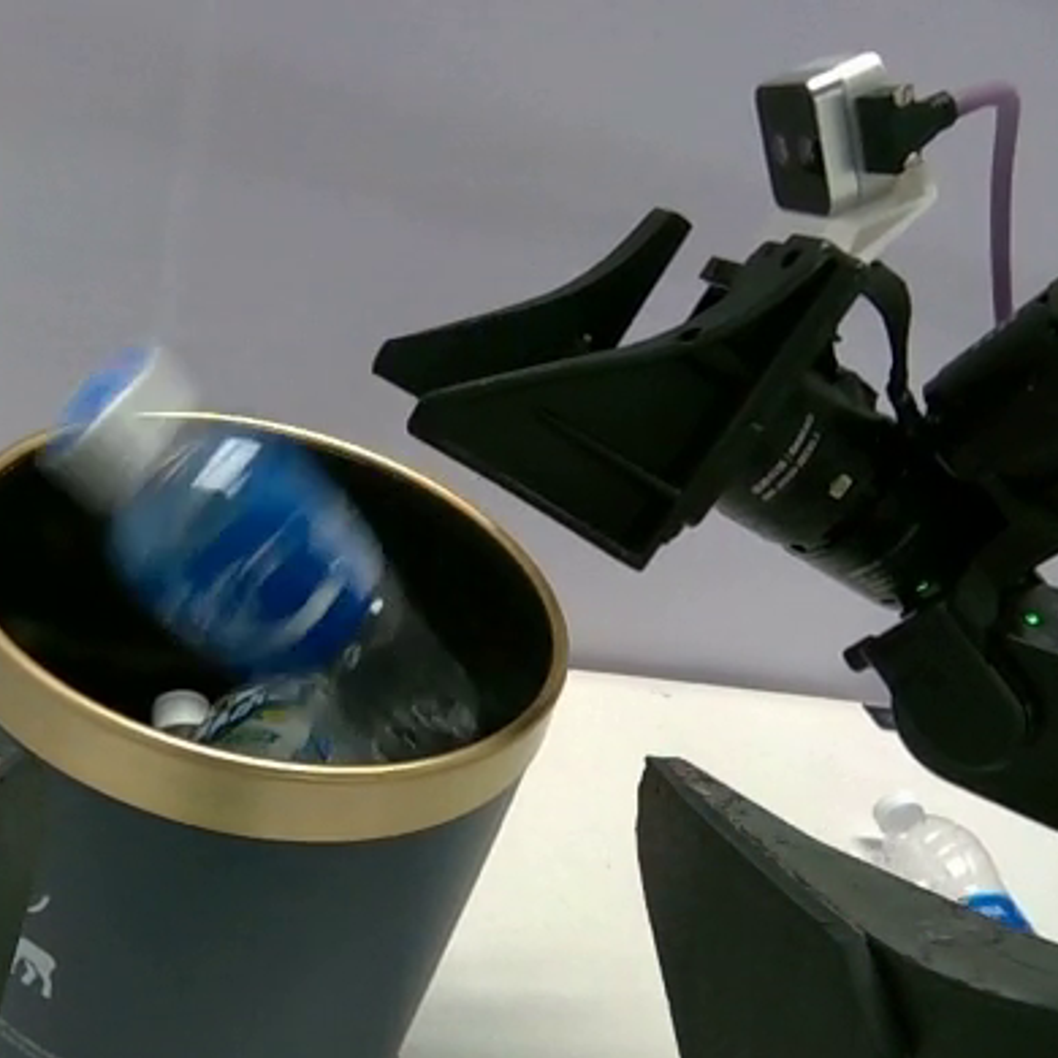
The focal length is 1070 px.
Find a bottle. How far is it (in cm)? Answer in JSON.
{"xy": [939, 855], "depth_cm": 71.4}
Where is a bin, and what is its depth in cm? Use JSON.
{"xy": [240, 923], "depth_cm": 32.9}
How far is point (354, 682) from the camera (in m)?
0.398
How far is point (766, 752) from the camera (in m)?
0.842
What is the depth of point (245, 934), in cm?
33.3
